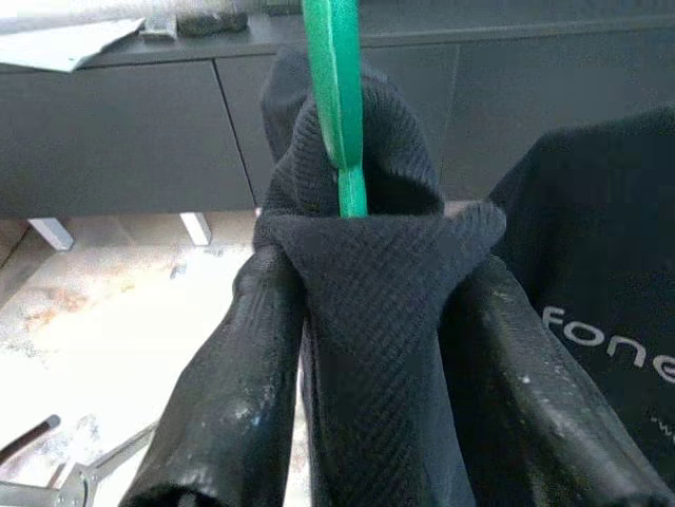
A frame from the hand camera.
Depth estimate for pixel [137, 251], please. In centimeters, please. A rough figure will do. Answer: Roughly 106 cm from the viewpoint.
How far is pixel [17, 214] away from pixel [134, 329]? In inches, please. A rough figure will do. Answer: My estimate is 13 in.
